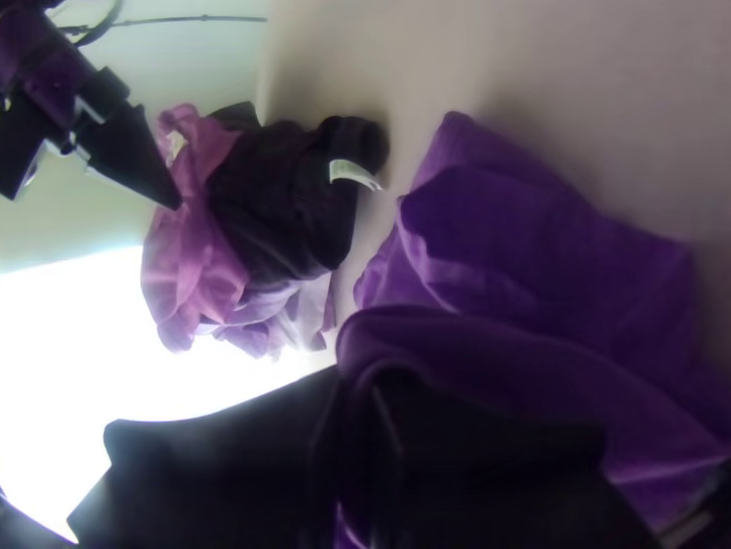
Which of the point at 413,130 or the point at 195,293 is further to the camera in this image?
the point at 195,293

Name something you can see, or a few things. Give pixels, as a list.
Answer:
- shirt (538, 254)

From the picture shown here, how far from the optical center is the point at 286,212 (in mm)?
281

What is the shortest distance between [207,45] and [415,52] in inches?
55.96

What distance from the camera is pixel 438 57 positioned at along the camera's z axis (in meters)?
0.195

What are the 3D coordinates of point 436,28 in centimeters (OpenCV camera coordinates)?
(4.9, -16.4, 18.9)

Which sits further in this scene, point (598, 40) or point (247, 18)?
point (247, 18)

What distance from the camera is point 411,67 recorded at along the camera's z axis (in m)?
0.218

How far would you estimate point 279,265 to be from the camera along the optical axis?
288 mm

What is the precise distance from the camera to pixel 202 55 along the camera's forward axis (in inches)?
45.91

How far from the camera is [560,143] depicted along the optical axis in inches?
5.67

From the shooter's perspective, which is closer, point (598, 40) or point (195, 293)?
point (598, 40)

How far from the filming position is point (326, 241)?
0.283m

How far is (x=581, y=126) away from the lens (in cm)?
13.2

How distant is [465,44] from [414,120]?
0.069 m

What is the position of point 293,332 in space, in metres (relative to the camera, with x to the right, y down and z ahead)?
(-0.079, 0.065, 0.380)

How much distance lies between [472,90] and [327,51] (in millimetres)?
201

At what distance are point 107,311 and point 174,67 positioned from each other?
1.092 meters
